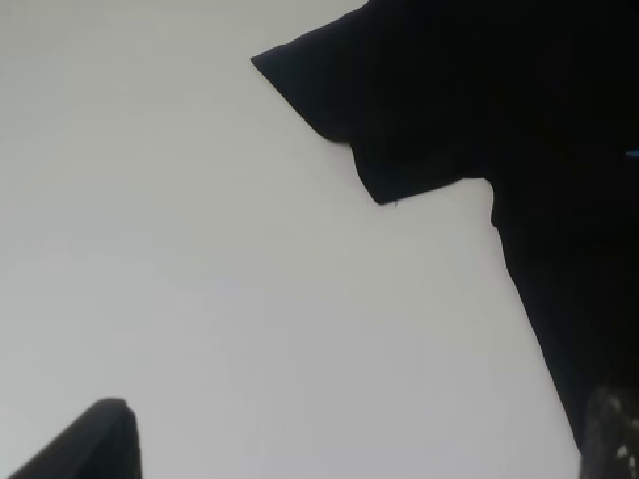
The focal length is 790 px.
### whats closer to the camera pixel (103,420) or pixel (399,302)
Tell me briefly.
Pixel (103,420) is closer.

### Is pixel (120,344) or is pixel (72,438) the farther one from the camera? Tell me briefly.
Pixel (120,344).

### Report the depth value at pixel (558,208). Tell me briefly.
About 0.439 m from the camera.

